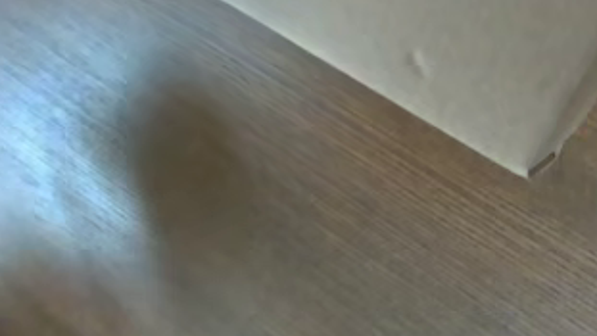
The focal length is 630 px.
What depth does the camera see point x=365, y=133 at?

In this image, the depth of point x=365, y=133 is roughly 23.8cm.

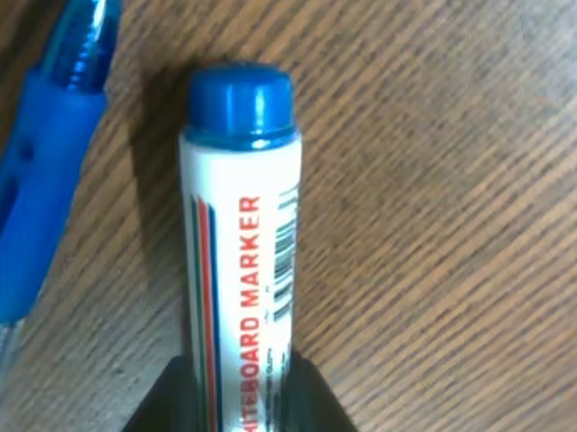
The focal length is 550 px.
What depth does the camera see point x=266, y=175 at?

In this image, the depth of point x=266, y=175 is roughly 6.9cm.

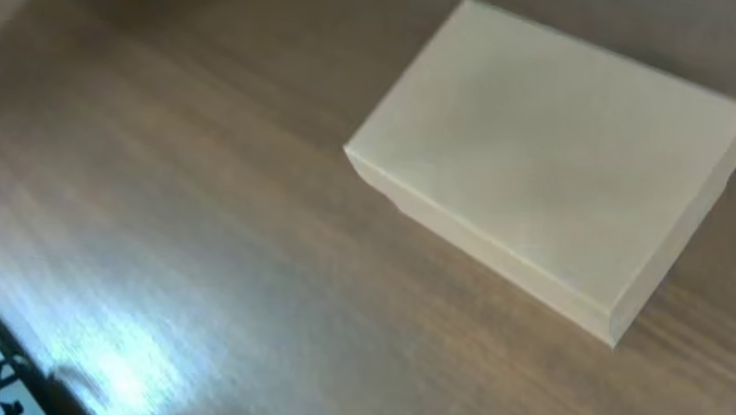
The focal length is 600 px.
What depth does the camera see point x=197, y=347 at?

In this image, the depth of point x=197, y=347 is roughly 49.6cm.

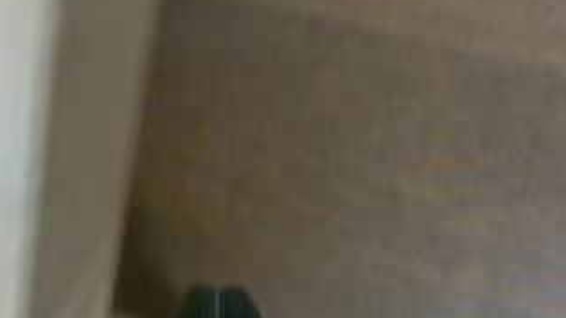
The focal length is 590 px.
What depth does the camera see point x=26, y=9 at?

In this image, the depth of point x=26, y=9 is roughly 13.8cm.

